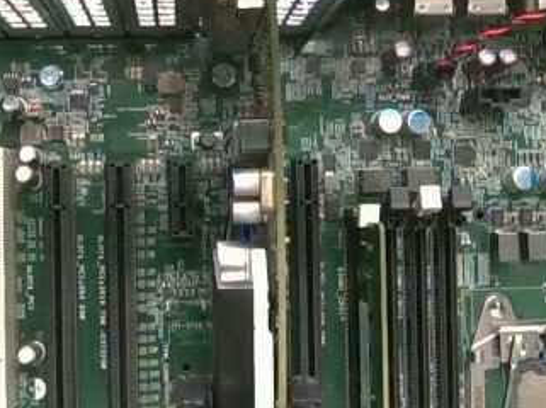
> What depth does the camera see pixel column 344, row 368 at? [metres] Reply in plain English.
Estimated at 0.234 m.
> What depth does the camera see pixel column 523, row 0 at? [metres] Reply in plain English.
Estimated at 0.225 m.
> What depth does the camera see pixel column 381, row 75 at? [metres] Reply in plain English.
Estimated at 0.236 m.
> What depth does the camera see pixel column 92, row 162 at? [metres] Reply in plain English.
Estimated at 0.222 m.
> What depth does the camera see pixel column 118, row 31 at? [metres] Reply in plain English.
Estimated at 0.214 m.
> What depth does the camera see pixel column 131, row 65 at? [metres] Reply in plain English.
Estimated at 0.223 m.
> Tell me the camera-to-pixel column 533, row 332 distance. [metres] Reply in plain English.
It's 0.242 m away.
